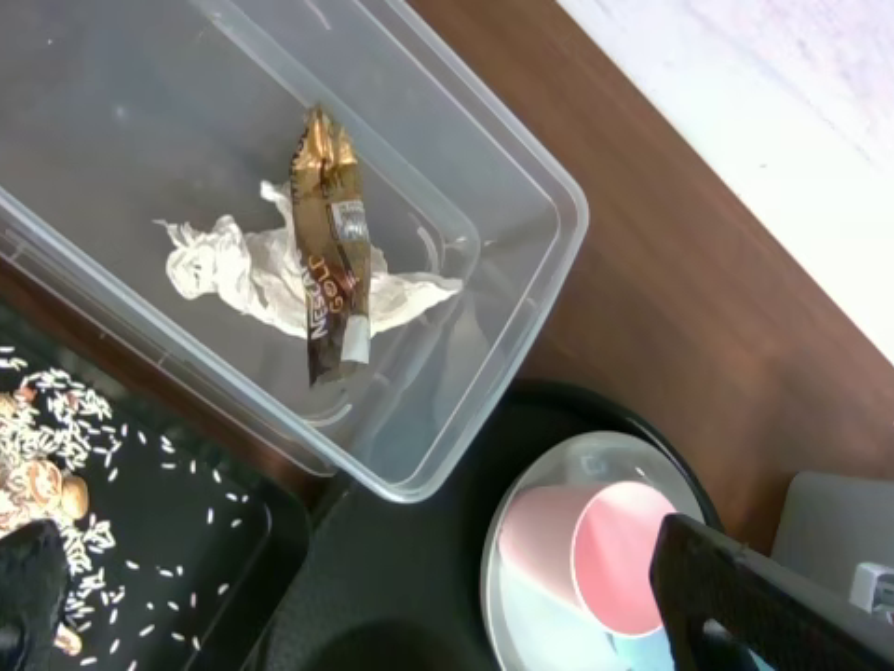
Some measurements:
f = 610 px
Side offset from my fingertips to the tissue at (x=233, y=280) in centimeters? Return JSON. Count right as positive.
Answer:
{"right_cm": -6.6}
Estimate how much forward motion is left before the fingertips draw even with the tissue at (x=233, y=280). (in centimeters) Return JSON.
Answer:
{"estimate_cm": 21.6}
